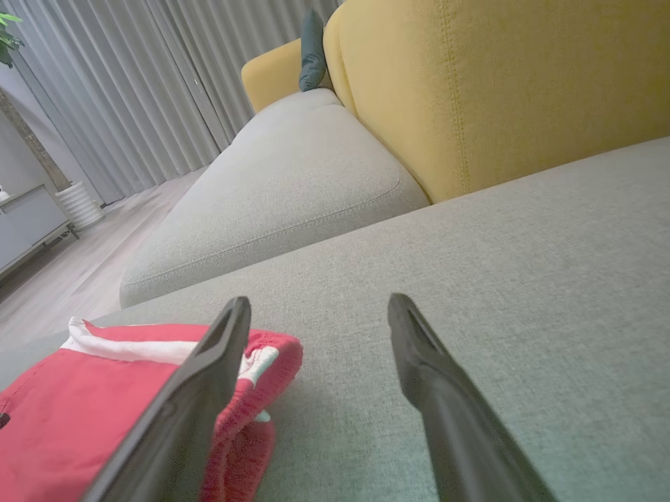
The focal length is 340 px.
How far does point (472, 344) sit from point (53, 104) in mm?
4429

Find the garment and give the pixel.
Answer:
(77, 404)

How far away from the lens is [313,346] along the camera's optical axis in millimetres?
209

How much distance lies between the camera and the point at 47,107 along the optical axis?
10.638 feet

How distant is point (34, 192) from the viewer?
2.48 metres

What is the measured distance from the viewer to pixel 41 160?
109.55 inches

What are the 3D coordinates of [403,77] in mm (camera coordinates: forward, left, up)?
(534, -100, 256)

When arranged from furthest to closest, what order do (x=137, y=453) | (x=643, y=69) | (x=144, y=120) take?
(x=144, y=120)
(x=643, y=69)
(x=137, y=453)

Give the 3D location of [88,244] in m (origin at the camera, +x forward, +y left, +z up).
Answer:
(2.435, 1.824, 0.053)

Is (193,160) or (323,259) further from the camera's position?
(193,160)

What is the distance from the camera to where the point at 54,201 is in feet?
8.71

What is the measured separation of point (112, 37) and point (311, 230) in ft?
12.25

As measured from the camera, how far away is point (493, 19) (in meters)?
0.38

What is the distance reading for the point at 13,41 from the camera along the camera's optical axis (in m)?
2.46

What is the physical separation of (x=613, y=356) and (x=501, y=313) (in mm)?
52

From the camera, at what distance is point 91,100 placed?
10.723 ft

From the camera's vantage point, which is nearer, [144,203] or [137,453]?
[137,453]

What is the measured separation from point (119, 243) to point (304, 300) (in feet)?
7.71
